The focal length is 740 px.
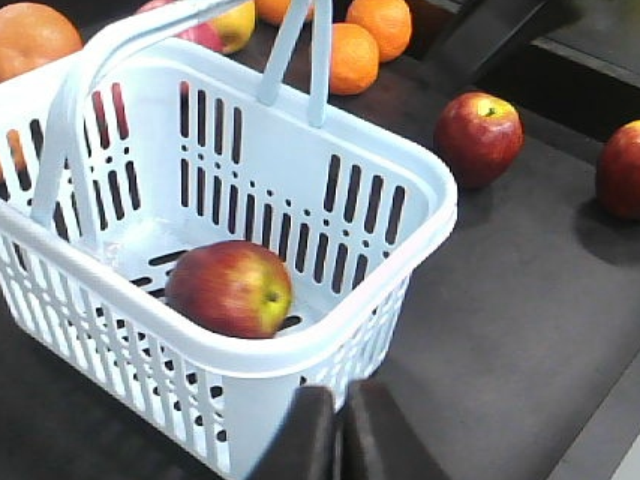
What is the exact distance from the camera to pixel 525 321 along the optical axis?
551mm

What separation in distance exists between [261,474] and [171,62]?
46.6cm

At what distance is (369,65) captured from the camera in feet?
2.509

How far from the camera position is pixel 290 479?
0.086m

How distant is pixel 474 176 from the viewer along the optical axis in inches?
25.08

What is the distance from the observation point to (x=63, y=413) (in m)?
0.477

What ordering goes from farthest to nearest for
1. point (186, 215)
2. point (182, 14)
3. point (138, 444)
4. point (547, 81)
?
point (547, 81) → point (186, 215) → point (138, 444) → point (182, 14)

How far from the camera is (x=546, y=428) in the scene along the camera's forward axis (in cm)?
47.9

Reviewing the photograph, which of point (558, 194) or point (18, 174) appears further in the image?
point (558, 194)

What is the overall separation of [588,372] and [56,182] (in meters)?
0.369

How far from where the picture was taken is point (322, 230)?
50.6 centimetres

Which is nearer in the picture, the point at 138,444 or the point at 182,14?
the point at 182,14

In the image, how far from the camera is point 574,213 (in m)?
0.655

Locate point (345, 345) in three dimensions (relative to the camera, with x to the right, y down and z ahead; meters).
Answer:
(0.013, 0.054, 0.380)

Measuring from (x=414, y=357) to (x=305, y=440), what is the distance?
16.86 inches

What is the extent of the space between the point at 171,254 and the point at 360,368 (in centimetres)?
19.5

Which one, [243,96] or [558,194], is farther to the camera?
[558,194]

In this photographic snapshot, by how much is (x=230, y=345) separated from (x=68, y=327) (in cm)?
16.8

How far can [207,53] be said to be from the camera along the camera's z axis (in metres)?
0.509

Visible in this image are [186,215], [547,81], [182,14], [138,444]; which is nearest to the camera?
[182,14]

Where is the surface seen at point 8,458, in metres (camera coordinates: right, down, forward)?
(-0.187, 0.131, 0.454)

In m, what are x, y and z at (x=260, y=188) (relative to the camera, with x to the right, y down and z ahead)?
(-0.043, -0.037, 0.533)

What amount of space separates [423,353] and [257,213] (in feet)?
0.506
